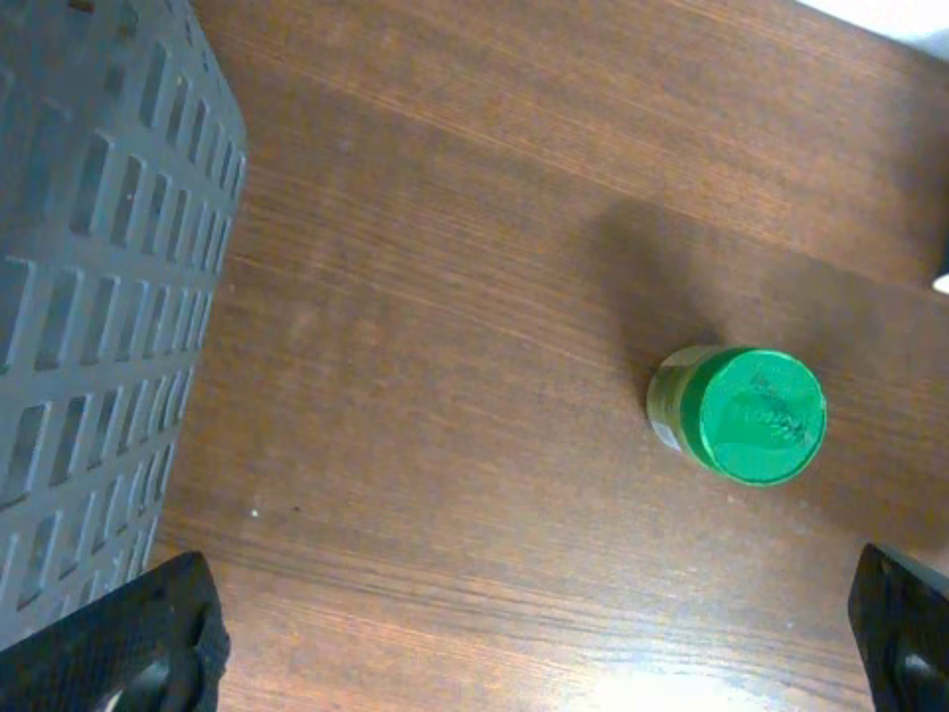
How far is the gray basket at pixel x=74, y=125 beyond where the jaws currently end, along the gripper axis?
Something like 3.7 inches.

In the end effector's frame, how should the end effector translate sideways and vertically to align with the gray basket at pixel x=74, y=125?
It's 4.5 inches left and 2.1 inches up.

